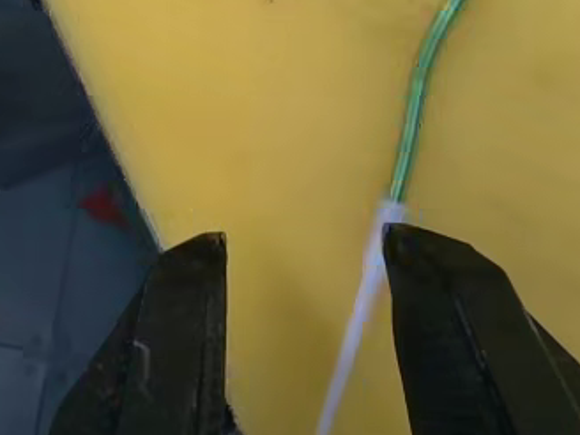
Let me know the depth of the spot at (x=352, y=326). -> ~5.0 in.
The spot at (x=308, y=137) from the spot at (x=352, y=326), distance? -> ~1.4 in.
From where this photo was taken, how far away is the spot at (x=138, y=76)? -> ~5.0 in.
